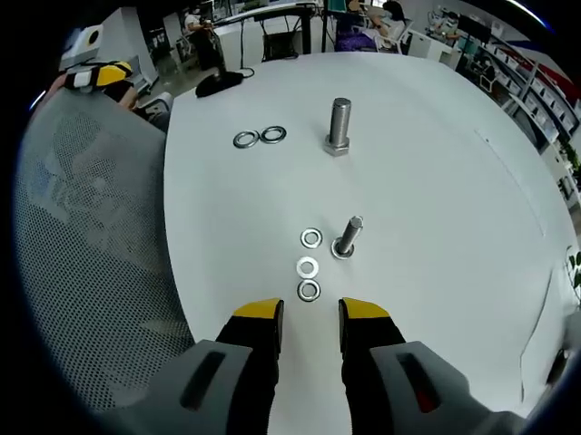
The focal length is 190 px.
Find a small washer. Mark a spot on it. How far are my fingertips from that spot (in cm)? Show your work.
Where the fingertips would meet: at (319, 293), depth ≈ 12.8 cm
Small washer: at (305, 283), depth ≈ 15.4 cm
Forward = object depth - fingertip depth = 15.4 - 12.8 = 2.6 cm
Right of the fingertips ≈ -0.9 cm
Down from the fingertips ≈ 0.1 cm
Total distance = sqrt(forward^2 + right^2 + down^2) = sqrt(2.6^2 + (-0.9)^2 + 0.1^2) = 2.8 cm
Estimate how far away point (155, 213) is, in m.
0.21
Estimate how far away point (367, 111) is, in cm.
26.0
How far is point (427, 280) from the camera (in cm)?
14.7
